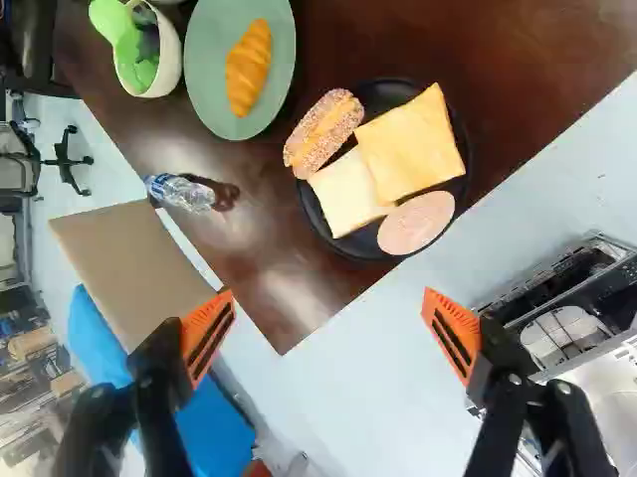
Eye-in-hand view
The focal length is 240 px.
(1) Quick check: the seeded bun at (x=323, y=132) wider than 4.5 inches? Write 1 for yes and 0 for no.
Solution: 0
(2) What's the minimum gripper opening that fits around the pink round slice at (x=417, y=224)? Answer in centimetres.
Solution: ~6.0 centimetres
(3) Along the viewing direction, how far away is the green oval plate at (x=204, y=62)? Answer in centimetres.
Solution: ~43.9 centimetres
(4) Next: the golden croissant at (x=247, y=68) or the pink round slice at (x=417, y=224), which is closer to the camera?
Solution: The pink round slice
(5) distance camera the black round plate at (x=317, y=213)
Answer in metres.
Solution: ~0.406 metres
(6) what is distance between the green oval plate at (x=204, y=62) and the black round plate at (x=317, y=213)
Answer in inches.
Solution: ~14.1 inches
